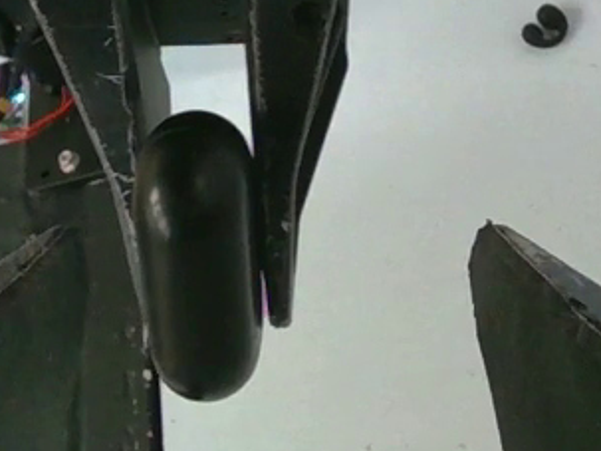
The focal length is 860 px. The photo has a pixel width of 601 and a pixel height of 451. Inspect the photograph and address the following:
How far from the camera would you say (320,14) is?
0.573 ft

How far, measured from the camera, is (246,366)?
0.19m

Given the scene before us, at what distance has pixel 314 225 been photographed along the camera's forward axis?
0.50 meters

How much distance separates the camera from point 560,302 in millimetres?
106

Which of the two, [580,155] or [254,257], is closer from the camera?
[254,257]

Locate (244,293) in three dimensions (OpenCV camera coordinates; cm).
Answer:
(-1.2, 1.4, 18.4)

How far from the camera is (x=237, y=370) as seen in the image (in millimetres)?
192

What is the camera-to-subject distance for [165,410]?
1.582 ft

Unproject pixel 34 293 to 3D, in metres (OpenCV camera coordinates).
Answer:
(-0.036, 0.009, 0.116)

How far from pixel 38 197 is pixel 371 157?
0.22 m

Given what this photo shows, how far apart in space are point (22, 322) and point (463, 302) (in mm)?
367

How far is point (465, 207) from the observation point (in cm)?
47.6

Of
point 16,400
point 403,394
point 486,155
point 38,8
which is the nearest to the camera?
point 16,400

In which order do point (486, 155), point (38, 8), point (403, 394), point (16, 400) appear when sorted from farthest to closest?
1. point (486, 155)
2. point (403, 394)
3. point (38, 8)
4. point (16, 400)

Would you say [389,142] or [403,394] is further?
[389,142]

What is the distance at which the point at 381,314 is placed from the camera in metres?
0.47

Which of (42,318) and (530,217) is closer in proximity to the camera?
(42,318)

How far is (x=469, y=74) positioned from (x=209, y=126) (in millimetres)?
359

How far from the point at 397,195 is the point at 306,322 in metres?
0.09

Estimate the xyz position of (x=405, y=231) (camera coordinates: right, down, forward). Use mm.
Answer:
(58, 2, 481)

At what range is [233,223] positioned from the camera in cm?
17.4

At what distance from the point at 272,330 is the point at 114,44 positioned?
32.1 cm

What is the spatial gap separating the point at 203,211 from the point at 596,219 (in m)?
0.33
